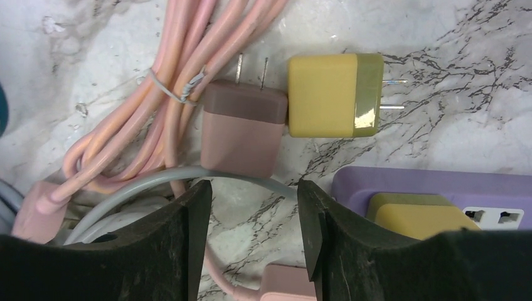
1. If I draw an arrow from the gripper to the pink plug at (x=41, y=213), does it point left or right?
left
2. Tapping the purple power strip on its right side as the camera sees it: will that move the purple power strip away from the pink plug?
no
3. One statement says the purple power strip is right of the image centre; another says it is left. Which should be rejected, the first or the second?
the second
